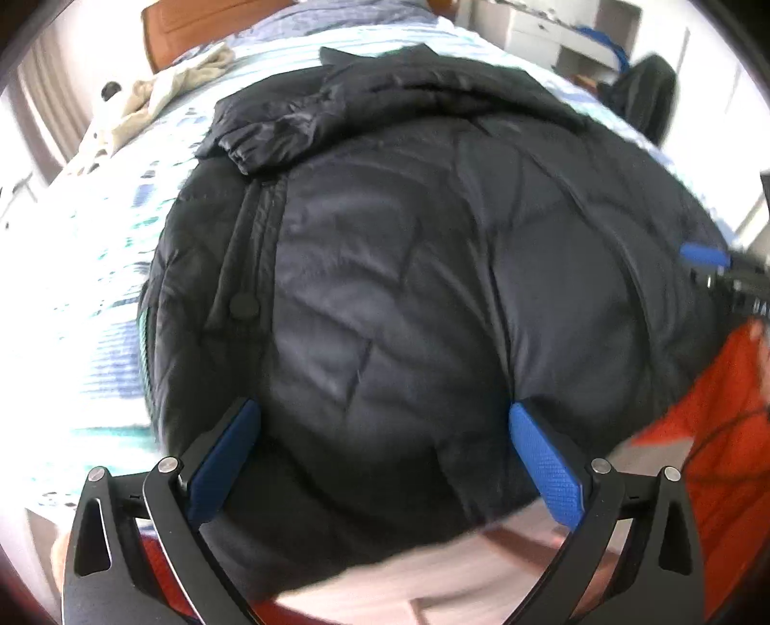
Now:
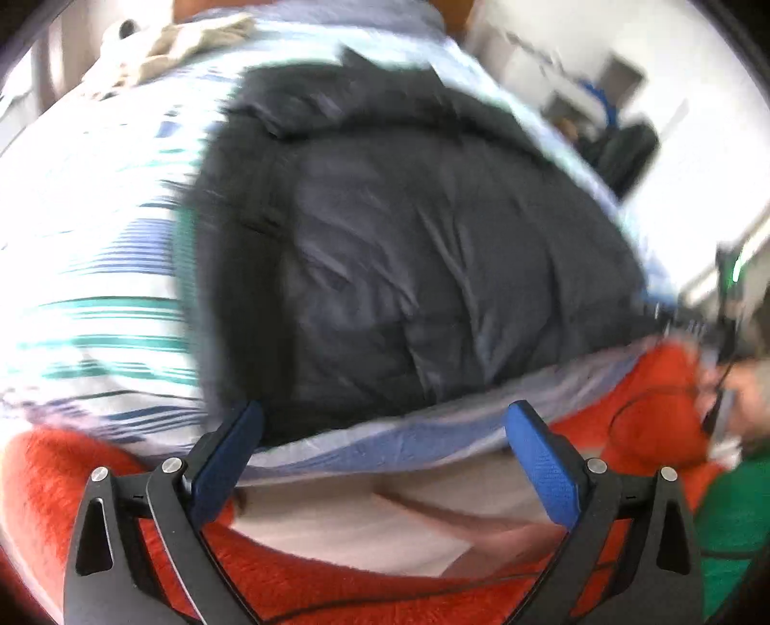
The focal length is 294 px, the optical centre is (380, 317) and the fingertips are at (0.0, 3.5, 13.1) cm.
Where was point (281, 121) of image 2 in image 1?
[249, 156]
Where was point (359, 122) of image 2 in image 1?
[345, 133]
